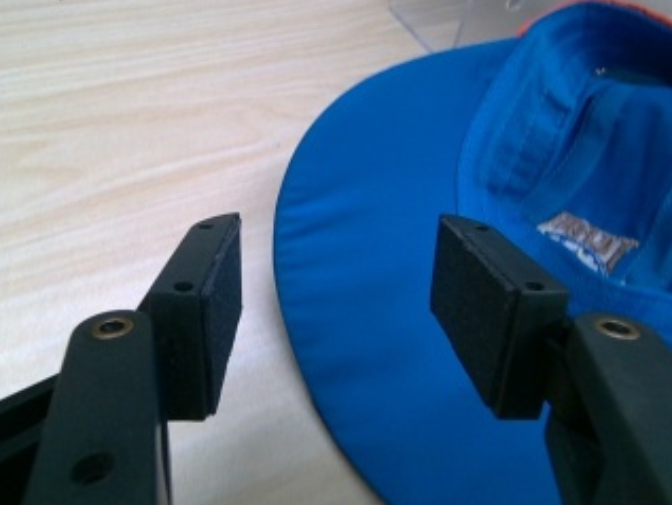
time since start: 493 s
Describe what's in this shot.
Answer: A black two-finger gripper is held over a blue fabric hat with a wide brim, lying on a pale wood-grain surface with a clear plastic item partly visible at the top.
How much more remote from the camera is the surface at (11, 26) than the cap seen at (369, 264) in cm?
Answer: About 7.5 cm.
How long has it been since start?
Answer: 493 s
Of the two, the surface at (526, 158) and the surface at (556, 336), which is closest to the camera?
Answer: The surface at (556, 336).
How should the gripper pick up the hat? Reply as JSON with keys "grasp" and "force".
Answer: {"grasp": "pinch the edge of the brim between the two fingers", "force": "light"}
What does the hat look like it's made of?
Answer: It looks like woven fabric, with visible stitching and soft wrinkles.
Calculate the distance from the surface at (261, 463) to the cap seen at (369, 264). Give it in cm.
Answer: About 6.6 cm.
